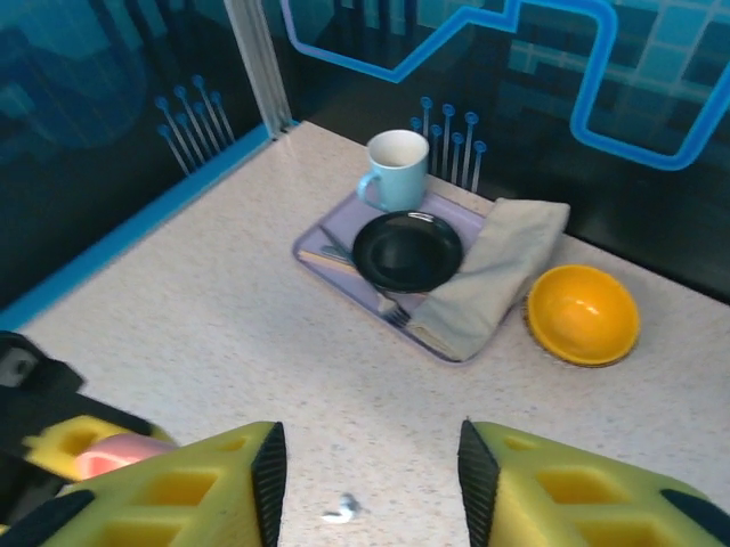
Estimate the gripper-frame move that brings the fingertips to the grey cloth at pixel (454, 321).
100 mm to the right, 208 mm down, 383 mm forward
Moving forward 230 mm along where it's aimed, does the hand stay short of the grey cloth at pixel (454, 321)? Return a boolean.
True
